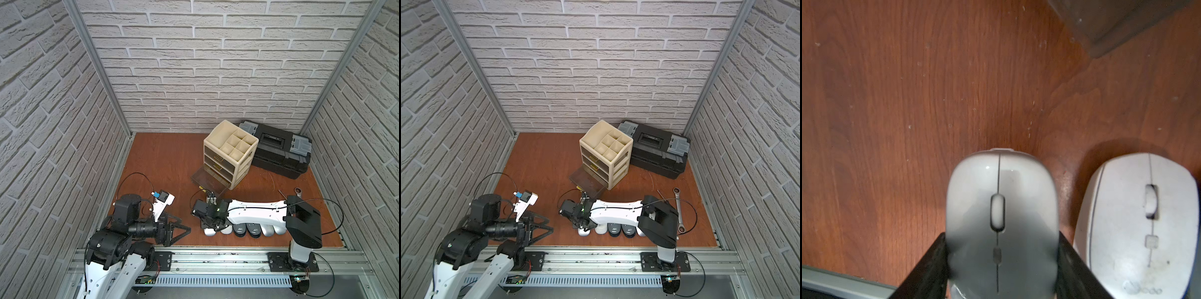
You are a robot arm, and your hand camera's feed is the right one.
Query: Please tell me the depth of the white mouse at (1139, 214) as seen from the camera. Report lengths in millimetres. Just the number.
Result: 91
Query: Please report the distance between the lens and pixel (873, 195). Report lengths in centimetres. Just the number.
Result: 14.1
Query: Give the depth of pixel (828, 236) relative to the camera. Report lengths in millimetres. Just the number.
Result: 155
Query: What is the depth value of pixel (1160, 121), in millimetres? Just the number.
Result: 103
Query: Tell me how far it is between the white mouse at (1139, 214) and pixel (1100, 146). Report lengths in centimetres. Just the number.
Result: 4.2
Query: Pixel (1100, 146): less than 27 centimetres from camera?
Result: yes
